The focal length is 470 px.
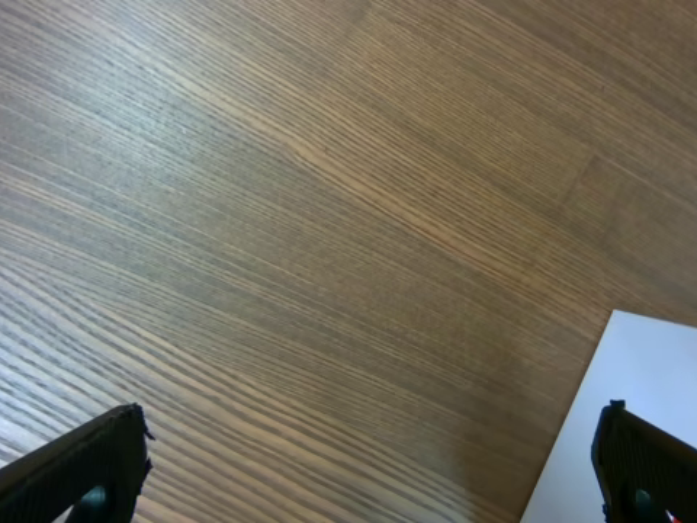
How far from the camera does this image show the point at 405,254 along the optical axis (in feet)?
0.906

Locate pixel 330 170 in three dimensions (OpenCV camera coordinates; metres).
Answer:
(-0.010, -0.052, 0.269)

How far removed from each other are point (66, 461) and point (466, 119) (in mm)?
260

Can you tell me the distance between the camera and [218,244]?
0.867 feet

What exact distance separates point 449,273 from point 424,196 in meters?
0.048

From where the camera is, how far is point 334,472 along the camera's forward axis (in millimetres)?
278

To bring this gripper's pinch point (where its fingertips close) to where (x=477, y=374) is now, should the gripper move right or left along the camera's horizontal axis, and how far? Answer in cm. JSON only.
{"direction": "right", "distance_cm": 7.5}

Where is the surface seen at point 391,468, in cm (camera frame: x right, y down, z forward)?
(2.6, 12.4, 28.2)

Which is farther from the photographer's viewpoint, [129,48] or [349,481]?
[349,481]

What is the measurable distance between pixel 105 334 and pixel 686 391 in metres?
0.298

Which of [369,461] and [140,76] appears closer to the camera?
[140,76]

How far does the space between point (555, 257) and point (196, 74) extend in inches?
9.24

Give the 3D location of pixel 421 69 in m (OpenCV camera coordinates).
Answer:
(0.043, -0.112, 0.273)

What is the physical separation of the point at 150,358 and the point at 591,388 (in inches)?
10.23

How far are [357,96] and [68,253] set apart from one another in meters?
0.178

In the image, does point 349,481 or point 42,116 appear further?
point 349,481

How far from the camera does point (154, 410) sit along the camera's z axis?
265mm

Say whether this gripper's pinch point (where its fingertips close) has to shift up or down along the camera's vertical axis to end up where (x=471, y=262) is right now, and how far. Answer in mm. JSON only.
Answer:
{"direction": "up", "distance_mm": 34}

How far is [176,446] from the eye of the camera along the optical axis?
0.877ft

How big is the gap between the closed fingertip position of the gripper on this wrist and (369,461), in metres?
0.204

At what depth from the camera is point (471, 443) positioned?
0.940ft

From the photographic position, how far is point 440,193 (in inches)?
10.91

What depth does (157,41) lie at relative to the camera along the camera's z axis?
0.256 m

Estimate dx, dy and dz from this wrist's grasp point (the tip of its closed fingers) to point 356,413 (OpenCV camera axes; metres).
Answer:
(0.001, 0.055, 0.182)

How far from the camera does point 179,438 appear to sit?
26.7 cm
